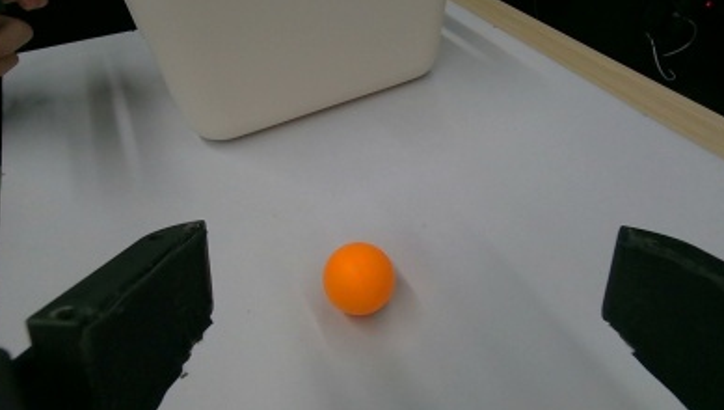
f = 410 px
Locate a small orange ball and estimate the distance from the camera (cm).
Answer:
(358, 278), 21.1 cm
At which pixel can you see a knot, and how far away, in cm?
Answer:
I don't see any knot in this image.
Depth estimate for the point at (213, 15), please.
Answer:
25.7 cm.
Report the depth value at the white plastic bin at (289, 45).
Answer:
29.7 cm.
